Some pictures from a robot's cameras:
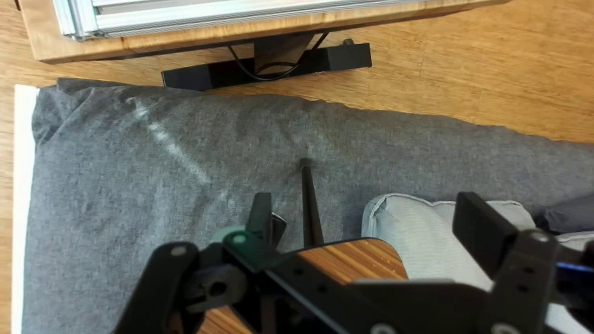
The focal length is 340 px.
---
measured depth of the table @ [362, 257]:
23 cm
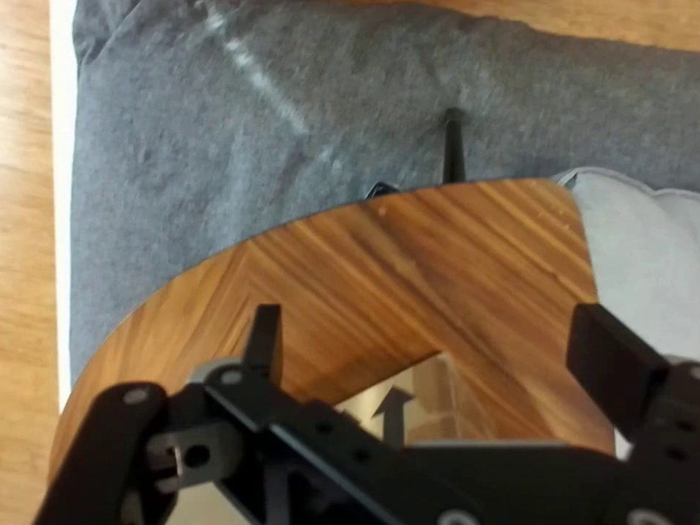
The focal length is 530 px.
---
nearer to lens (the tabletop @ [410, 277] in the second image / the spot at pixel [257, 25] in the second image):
the tabletop @ [410, 277] in the second image
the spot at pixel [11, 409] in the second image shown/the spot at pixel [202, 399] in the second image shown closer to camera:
the spot at pixel [202, 399] in the second image shown
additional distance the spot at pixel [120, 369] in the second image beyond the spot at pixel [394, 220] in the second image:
4 cm
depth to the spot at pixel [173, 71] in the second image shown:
73 cm
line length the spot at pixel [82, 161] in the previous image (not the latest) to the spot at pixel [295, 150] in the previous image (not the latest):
42 cm
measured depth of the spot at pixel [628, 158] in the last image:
74 cm
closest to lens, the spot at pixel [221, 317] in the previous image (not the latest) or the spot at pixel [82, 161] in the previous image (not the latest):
the spot at pixel [221, 317] in the previous image (not the latest)
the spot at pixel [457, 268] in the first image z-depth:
56 cm
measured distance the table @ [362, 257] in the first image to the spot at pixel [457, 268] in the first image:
40 cm
